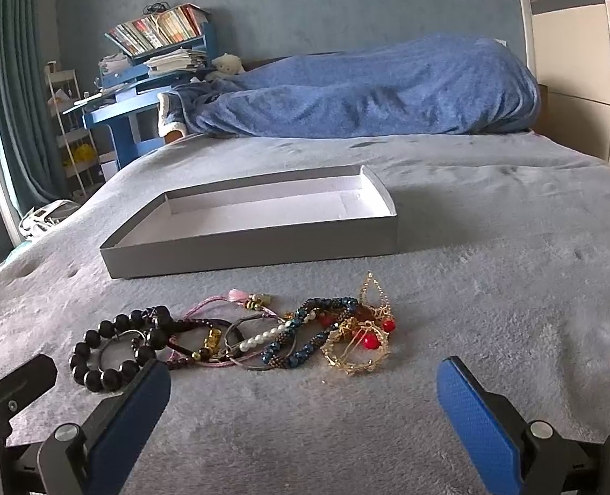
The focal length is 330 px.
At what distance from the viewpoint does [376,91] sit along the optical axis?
1.042 m

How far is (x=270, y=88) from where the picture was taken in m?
1.151

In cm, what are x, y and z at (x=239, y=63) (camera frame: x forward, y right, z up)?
(165.0, -36.1, 105.2)

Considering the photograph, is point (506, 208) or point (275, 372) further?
point (506, 208)

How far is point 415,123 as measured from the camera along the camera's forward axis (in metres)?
0.989

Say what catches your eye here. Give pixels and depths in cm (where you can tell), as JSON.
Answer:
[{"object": "black bead bracelet", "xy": [112, 349]}, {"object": "blue beaded strand", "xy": [310, 333]}, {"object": "empty grey shallow box", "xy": [251, 253], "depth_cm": 28.9}]

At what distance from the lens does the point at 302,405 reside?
6.13 inches

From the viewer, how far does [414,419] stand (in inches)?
5.45

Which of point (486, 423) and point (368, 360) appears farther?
point (368, 360)

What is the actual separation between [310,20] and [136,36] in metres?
1.015

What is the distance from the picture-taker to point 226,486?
0.374 feet

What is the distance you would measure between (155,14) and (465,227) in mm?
2043

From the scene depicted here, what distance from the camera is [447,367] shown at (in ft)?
0.334

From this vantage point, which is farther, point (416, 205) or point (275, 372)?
point (416, 205)

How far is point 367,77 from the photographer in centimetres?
110.9

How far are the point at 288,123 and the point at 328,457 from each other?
1.100 metres

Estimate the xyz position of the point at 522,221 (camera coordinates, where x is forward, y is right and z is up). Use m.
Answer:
(0.324, 0.251, 0.034)

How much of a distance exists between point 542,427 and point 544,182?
539 millimetres
